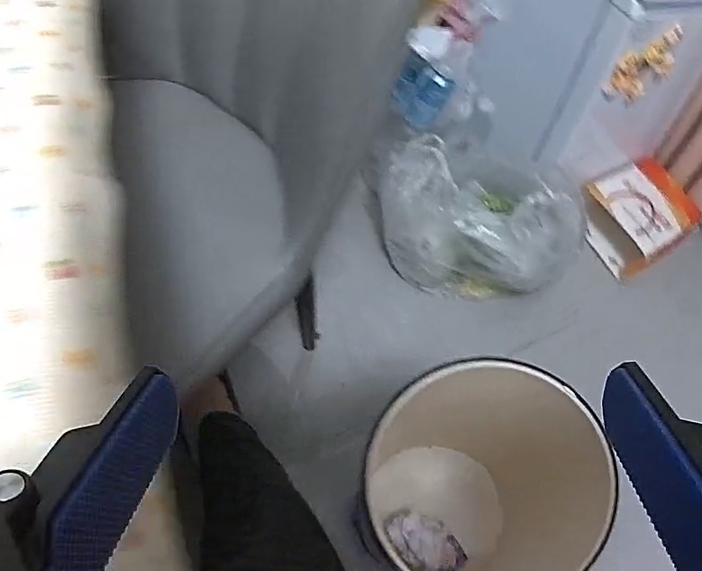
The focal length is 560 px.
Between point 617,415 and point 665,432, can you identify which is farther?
point 617,415

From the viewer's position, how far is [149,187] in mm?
550

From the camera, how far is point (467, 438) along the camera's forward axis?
655 mm

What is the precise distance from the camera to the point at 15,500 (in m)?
0.07

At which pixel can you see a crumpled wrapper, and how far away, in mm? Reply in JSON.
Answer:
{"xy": [426, 545], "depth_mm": 614}

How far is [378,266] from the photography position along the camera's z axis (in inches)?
42.09

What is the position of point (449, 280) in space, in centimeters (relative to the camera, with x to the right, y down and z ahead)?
(18.1, -0.9, 101.6)

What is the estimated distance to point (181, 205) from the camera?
0.55 metres

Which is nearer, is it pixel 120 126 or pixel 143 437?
pixel 143 437

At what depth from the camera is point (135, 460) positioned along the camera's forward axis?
0.09 meters

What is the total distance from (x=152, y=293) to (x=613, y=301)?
3.136ft

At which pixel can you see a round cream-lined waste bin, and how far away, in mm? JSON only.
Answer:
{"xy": [578, 425], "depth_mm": 511}

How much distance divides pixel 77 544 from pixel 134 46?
0.67 meters

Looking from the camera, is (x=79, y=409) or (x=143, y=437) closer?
(x=143, y=437)

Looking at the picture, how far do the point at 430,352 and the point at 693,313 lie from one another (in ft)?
2.15

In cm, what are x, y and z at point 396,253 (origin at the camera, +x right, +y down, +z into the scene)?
(8.4, -6.0, 101.8)

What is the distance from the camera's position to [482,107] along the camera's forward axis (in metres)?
1.04

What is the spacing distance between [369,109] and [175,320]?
0.25 meters

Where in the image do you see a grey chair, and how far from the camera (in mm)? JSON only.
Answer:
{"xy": [260, 0], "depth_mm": 509}

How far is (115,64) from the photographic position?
62.0 cm
